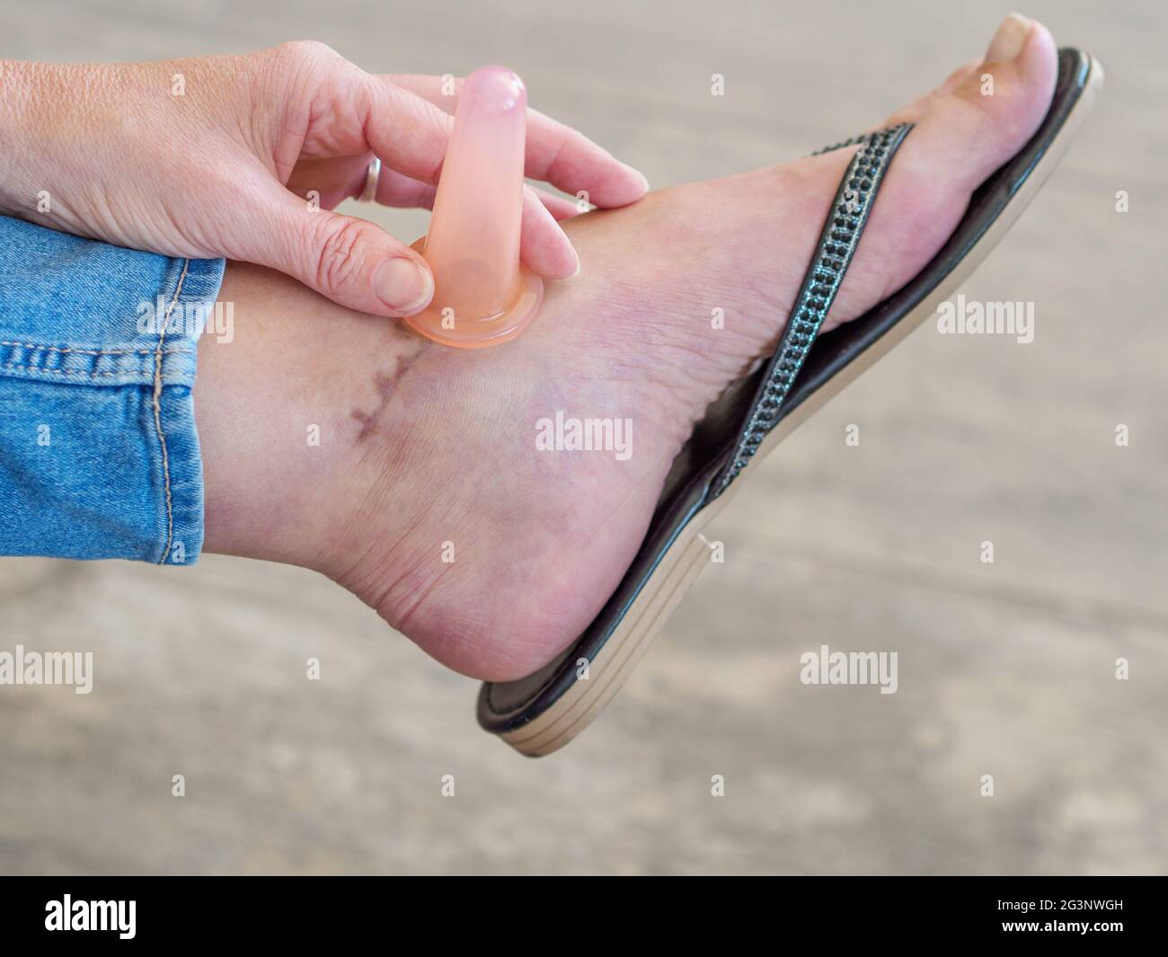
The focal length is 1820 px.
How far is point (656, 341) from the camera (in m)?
0.494
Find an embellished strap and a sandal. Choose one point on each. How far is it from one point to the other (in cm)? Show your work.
Embellished strap: at (816, 287), depth ~ 49.6 cm
Sandal: at (775, 416), depth ~ 50.9 cm
Difference in the image plane ~ 3.6 cm
Depth difference = 50.9 - 49.6 = 1.3 cm
Distance = sqrt(difference in the image plane**2 + depth difference**2) = sqrt(3.6**2 + 1.3**2) = 3.8 cm
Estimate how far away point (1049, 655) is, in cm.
62.8
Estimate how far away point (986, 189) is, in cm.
50.7
